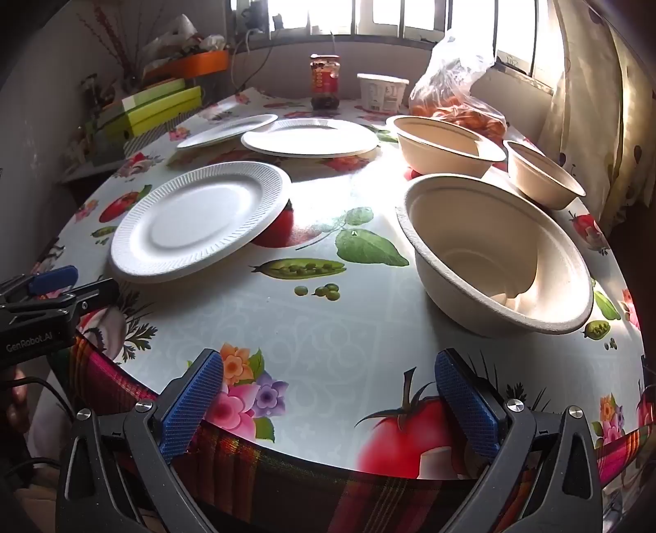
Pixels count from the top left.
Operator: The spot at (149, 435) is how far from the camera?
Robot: Approx. 4.9 cm
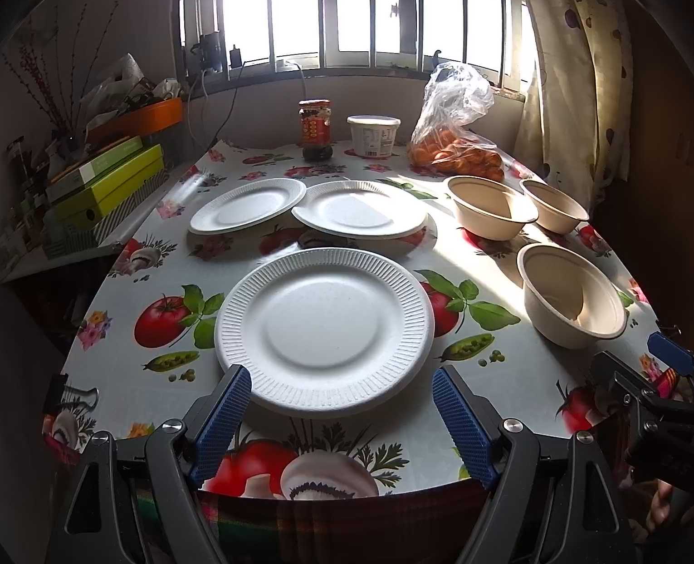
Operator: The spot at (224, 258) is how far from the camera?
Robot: Approx. 30.2 cm
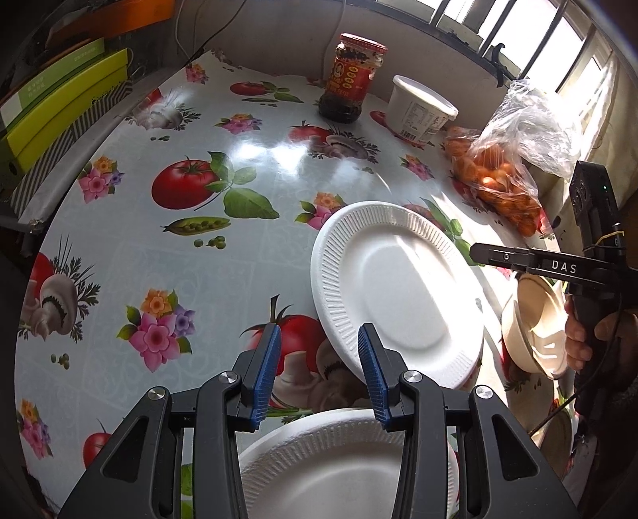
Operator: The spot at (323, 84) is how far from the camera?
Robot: Approx. 39.4 cm
